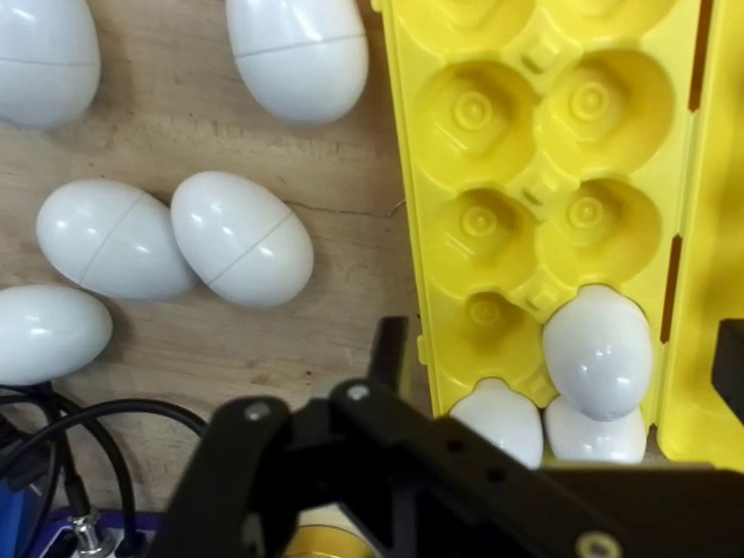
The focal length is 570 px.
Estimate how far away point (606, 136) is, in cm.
22.7
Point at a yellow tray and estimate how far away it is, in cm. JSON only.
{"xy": [607, 138], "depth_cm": 22.6}
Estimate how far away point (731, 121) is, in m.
0.22
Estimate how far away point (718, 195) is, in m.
0.24
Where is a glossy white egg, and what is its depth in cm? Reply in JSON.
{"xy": [597, 332], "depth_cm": 22.6}
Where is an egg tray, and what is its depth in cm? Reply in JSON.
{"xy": [542, 82], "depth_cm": 19.2}
